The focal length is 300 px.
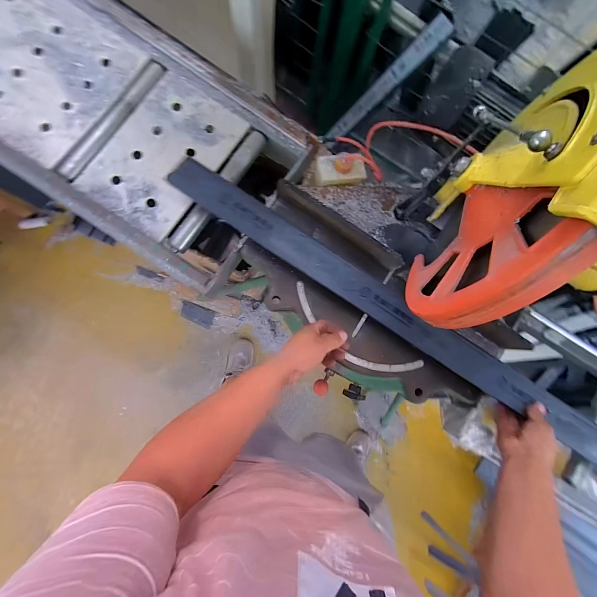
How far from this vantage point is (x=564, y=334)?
60.4cm

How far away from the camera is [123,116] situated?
59.4cm

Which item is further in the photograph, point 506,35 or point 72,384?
point 72,384

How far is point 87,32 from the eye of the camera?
595mm

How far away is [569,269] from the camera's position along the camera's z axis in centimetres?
19.4

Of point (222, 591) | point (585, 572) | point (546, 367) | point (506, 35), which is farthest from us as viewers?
point (585, 572)

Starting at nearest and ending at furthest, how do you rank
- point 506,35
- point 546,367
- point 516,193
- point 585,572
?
point 516,193 → point 506,35 → point 546,367 → point 585,572

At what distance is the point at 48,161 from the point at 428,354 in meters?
0.806

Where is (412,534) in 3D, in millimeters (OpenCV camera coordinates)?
(444, 908, 1173)

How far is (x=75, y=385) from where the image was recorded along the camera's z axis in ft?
4.279

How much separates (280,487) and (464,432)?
389 millimetres

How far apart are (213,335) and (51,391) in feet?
2.258

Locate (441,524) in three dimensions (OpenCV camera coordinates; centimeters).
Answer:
(53.8, 84.4, 113.2)

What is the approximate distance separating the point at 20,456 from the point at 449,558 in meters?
1.689

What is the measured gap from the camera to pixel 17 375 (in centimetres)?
126.4

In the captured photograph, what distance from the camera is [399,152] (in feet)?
4.328

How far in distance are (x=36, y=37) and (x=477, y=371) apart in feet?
3.547

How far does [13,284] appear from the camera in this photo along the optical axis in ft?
4.151

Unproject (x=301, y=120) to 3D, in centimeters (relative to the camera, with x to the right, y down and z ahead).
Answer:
(1.4, -77.1, 125.8)

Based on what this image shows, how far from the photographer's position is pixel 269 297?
587mm

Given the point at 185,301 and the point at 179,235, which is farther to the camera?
the point at 185,301

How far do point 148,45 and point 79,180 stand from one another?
31.0cm

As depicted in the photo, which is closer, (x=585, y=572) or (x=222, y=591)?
(x=222, y=591)
